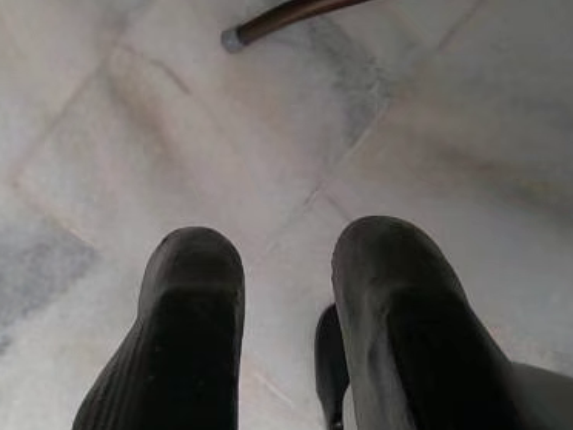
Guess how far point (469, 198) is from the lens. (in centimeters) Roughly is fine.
Depth: 67 cm.
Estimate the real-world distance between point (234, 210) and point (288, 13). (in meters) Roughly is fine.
roughly 0.21 m
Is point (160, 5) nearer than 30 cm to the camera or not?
nope
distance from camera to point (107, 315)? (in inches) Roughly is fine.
26 in from the camera.
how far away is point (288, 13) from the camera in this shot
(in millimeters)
I'd say 630 mm.
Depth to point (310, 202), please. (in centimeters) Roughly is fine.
Estimated at 67 cm.
